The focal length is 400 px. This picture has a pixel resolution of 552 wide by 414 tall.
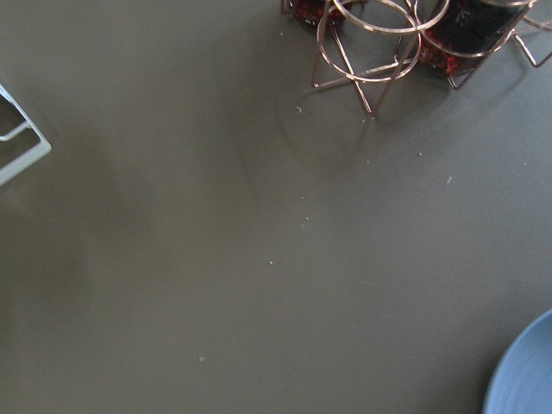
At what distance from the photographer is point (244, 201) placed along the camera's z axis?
31.2 centimetres

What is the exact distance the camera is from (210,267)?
0.967ft

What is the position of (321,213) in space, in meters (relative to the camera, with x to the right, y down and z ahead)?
(0.035, 0.003, 0.313)

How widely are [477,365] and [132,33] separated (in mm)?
384

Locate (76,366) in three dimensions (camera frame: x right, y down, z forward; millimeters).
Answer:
(-134, 105, 269)

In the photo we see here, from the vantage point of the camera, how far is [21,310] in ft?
0.91

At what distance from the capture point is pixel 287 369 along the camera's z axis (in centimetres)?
27.9

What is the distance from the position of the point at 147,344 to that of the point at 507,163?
1.049 feet

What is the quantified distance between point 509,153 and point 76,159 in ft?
1.17

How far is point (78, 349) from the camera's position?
0.27m

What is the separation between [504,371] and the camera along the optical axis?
274 millimetres

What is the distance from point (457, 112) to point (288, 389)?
267 millimetres

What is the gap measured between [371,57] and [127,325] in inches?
11.72

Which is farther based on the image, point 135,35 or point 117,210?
point 135,35

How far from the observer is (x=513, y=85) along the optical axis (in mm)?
362

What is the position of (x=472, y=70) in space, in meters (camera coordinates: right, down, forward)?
(0.170, -0.121, 0.349)

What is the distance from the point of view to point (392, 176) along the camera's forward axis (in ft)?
1.07

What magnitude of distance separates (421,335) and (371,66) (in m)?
0.23

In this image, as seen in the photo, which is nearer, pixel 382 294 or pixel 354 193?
pixel 382 294

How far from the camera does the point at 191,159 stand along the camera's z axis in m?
0.32

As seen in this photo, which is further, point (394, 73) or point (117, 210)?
point (394, 73)
